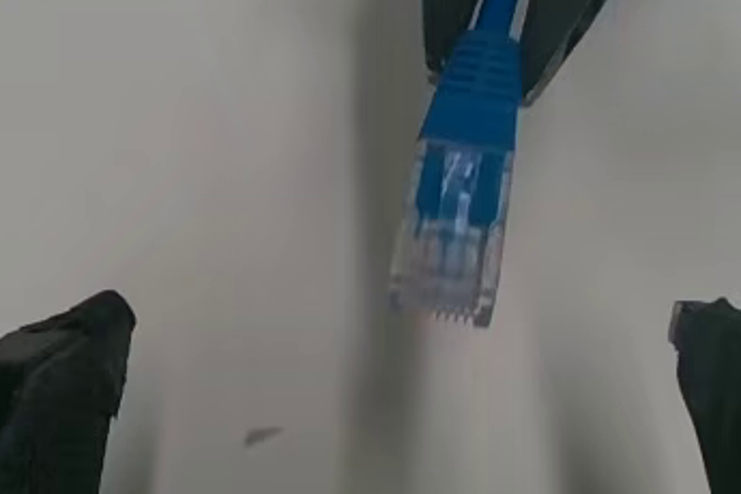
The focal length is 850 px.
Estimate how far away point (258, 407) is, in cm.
14.9
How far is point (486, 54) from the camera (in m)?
0.11
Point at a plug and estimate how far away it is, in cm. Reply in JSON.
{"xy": [452, 213], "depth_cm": 9.7}
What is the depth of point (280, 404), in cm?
14.8
